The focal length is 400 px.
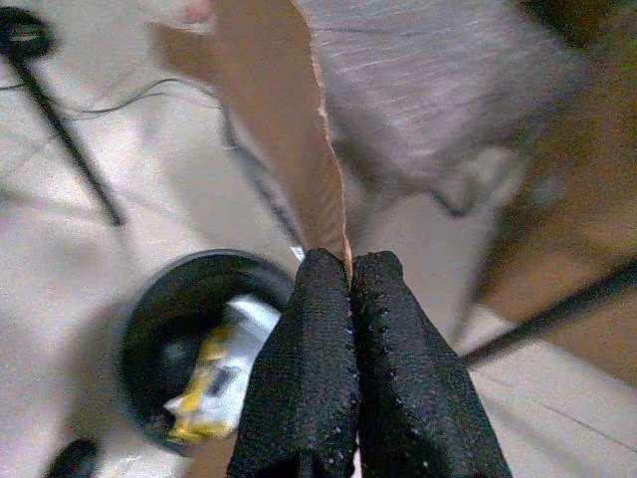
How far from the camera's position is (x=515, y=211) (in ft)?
2.878

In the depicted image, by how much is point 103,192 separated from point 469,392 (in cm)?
78.3

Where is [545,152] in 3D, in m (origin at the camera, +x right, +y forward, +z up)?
(0.494, 0.872, 0.175)

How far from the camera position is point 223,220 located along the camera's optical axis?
0.849 m

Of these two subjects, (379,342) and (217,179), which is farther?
(217,179)

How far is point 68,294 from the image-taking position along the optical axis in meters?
0.736

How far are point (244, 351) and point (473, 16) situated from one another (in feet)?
2.042

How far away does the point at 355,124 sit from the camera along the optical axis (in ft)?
1.570

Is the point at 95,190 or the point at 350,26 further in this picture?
the point at 95,190

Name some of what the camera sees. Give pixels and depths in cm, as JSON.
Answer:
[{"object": "bin", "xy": [194, 347], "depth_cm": 67.2}]

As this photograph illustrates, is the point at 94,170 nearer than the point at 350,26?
No

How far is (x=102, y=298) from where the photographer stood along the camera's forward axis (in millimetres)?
740

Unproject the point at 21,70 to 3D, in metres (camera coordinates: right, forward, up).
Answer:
(-0.351, 0.481, 0.194)

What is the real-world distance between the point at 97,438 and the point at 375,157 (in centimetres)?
61.0

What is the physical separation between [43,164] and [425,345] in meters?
1.002

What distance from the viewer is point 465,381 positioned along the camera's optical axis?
0.064 m

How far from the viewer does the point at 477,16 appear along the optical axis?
1.971 feet

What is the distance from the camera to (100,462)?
2.048 feet
